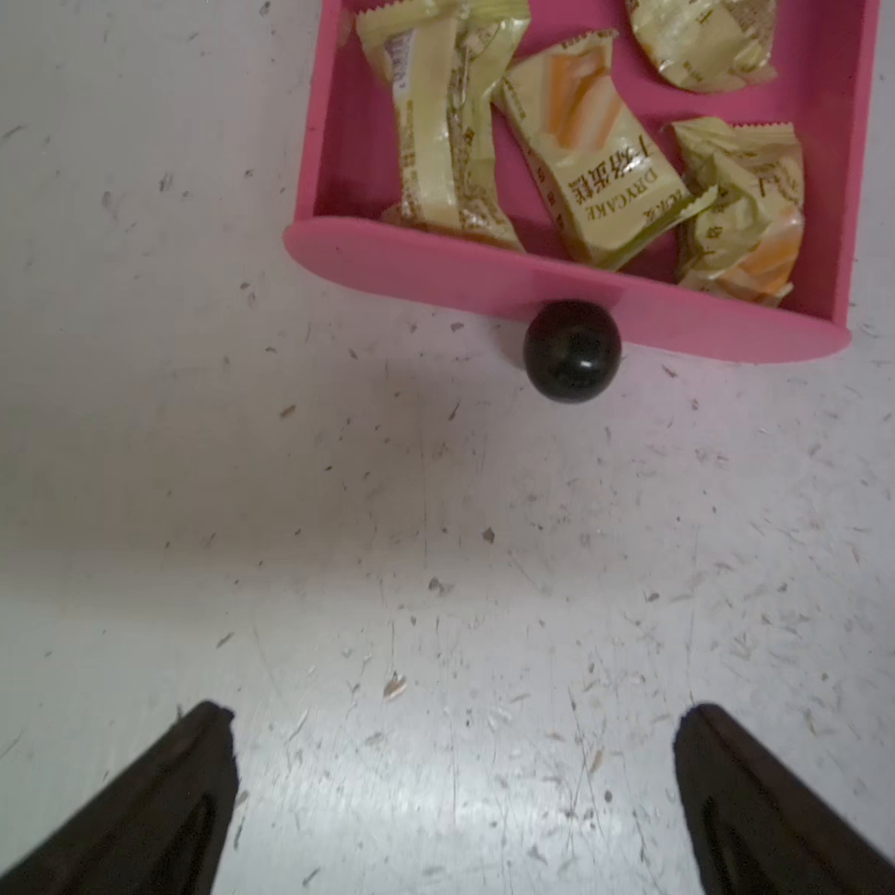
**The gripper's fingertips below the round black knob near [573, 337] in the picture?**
Yes.

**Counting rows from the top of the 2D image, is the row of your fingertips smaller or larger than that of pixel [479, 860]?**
The row number is smaller for the fingertips.

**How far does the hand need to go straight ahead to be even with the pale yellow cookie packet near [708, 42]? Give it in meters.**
Estimated 0.143 m.

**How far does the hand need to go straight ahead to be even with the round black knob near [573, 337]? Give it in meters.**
Estimated 0.086 m.

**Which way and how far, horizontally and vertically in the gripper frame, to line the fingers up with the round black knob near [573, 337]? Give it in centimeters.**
Move the gripper 3.4 cm to the right and 4.7 cm up.

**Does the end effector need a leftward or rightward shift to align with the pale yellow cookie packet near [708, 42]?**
Confirmed: right.

